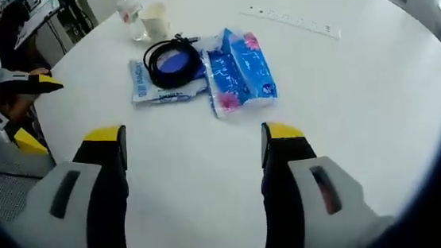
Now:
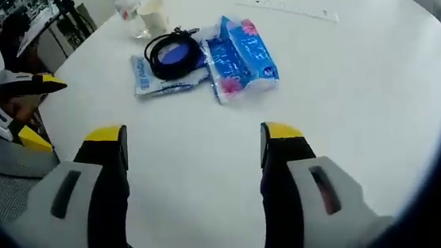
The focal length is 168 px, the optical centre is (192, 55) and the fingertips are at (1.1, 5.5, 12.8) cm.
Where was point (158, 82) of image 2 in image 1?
[155, 90]
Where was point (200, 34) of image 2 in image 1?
[201, 43]
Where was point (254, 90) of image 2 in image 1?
[251, 107]
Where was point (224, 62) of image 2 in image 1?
[223, 75]
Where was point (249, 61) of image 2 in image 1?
[249, 77]
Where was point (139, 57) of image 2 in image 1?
[138, 62]
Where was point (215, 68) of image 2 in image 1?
[214, 82]
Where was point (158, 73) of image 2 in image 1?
[156, 81]
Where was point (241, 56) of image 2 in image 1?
[240, 72]
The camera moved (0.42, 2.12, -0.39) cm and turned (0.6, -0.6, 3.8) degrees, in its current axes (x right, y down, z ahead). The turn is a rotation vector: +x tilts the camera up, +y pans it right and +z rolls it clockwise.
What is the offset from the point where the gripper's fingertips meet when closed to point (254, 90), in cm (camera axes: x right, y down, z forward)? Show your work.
Same point in image 1: (251, 107)
Lens distortion: too large to triangulate
Depth by eye ≈ 24.7 cm
Right of the camera ≈ 9.7 cm
Down from the camera ≈ 5.4 cm
From the fingertips = (right, down, depth) − fingertips = (9.7, 5.4, 24.7) − (1.1, 5.5, 12.8) = (8.6, -0.1, 11.9) cm
Between the fingers? no
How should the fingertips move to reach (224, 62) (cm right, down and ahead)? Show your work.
Same point in image 1: (223, 75)
Lens distortion: small
Corrected for the turn = (223, 75) rotated by (-0.6, 0.6, -3.8) degrees = (226, 75)
Disparity in y = 75 − 62 = 13 px
Pixels from centre = 75 − 55 = 20 px
Depth = (focal length × move down − pixels from centre × move ahead) / disparity = (168 × 2.12 − 20 × (-0.39)) / 13 = (356.16 − (-7.8)) / 13 = 363.96 / 13 = 28.0 cm
Right of the camera = (x − centre x) × depth / focal length = (224 − 192) × 28.0 / 168 = 5.3 cm
Down from the camera = (y − centre y) × depth / focal length = (62 − 55) × 28.0 / 168 = 1.2 cm
From the fingertips = (right, down, depth) − fingertips = (5.3, 1.2, 28.0) − (1.1, 5.5, 12.8) = (4.2, -4.3, 15.2) cm
Between the fingers? no
